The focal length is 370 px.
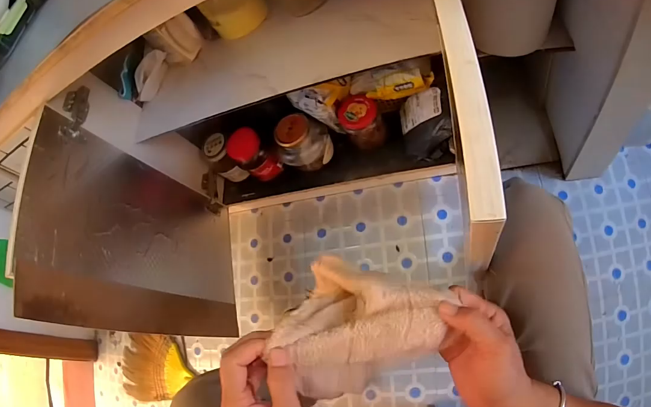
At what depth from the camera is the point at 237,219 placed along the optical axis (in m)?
1.052

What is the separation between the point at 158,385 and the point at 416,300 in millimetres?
988

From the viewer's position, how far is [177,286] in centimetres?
68.2

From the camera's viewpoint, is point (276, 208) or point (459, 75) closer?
point (459, 75)

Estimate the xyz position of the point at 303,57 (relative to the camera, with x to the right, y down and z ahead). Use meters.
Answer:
(-0.039, -0.251, 0.601)

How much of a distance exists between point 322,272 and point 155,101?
58.9 centimetres

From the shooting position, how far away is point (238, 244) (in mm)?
1017

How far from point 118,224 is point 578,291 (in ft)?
2.289

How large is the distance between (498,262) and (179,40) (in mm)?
693

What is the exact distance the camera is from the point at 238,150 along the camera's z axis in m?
0.836

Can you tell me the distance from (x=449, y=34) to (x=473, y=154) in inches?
3.61

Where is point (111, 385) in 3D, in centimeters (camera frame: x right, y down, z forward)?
(-75.7, 63.0, 101.8)

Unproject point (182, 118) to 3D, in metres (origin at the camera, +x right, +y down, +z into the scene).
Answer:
(-0.271, -0.162, 0.653)

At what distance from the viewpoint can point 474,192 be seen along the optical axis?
18.3cm

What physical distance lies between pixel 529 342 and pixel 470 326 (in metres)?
0.111

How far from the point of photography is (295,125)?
799 mm

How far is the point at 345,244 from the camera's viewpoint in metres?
0.900

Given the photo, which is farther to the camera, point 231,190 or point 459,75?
point 231,190

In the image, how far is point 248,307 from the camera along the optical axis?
37.10 inches

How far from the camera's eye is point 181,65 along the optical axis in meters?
0.735
